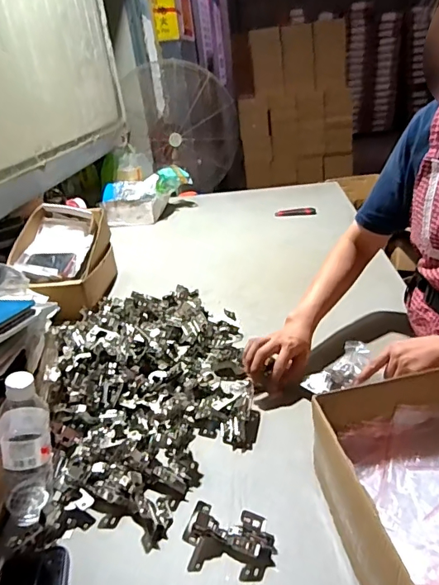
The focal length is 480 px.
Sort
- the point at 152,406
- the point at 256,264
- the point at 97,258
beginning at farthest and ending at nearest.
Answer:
the point at 256,264 > the point at 97,258 > the point at 152,406

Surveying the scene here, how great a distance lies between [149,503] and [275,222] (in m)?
1.260

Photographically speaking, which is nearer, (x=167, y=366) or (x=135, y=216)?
(x=167, y=366)

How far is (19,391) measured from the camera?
595 mm

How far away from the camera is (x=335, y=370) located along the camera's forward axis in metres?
0.862

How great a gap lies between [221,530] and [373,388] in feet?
0.887

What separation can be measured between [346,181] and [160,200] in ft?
3.217

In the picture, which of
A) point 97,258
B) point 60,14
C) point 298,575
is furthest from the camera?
point 60,14

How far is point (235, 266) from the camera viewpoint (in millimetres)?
1416

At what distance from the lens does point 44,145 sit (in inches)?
56.51

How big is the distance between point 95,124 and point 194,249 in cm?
72.5

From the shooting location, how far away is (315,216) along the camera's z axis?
5.648 feet

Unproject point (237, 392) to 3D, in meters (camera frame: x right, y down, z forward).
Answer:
(0.031, 0.170, 0.817)

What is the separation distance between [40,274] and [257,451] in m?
0.737

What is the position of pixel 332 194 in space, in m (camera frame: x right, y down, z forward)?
(0.457, -0.395, 1.941)

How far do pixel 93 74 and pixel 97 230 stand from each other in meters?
0.921

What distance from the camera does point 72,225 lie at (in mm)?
1337

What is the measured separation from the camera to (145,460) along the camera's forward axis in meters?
0.716

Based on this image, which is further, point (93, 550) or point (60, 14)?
point (60, 14)

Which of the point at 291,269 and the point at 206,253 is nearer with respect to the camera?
the point at 291,269

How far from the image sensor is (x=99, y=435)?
0.768 meters

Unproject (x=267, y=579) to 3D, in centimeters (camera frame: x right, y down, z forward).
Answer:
(5.6, 33.3, 55.2)

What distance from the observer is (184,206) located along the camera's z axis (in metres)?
2.046
